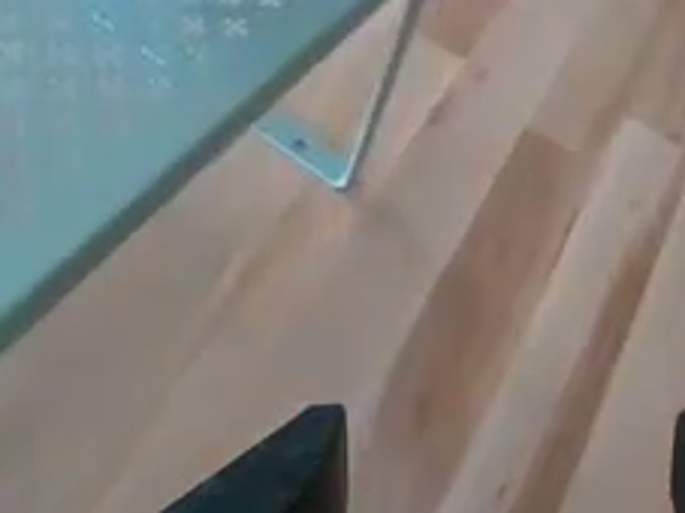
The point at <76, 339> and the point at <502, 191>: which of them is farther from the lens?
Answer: The point at <502, 191>
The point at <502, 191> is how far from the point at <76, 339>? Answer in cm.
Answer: 21.0 centimeters
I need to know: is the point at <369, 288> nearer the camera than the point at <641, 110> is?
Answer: Yes
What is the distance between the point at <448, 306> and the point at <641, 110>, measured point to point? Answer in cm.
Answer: 18.9 centimeters
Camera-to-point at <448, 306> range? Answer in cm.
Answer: 42.3 centimeters
